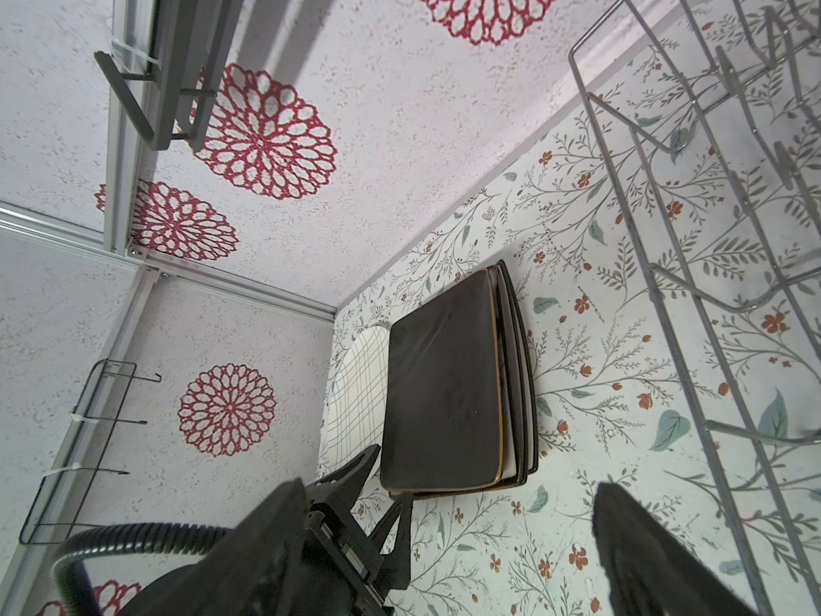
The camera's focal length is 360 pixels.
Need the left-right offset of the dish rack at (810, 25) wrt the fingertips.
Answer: 0.261 m right
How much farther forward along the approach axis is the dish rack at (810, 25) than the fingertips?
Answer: 0.247 m
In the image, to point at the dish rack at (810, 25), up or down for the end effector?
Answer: up
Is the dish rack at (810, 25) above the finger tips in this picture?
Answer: yes
